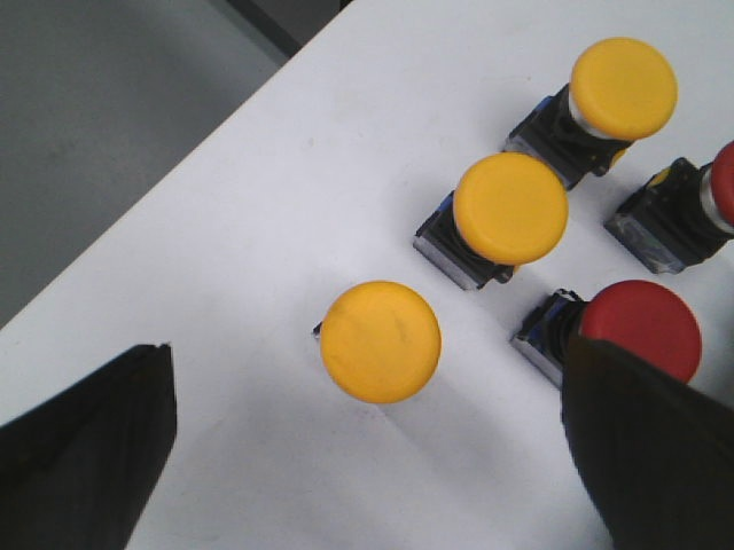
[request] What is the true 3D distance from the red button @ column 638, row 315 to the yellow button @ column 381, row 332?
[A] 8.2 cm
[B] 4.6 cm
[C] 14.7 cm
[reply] [A] 8.2 cm
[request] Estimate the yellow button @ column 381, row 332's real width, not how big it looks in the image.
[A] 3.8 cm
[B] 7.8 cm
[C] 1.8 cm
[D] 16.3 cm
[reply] [A] 3.8 cm
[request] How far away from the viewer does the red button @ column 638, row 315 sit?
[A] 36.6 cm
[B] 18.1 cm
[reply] [B] 18.1 cm
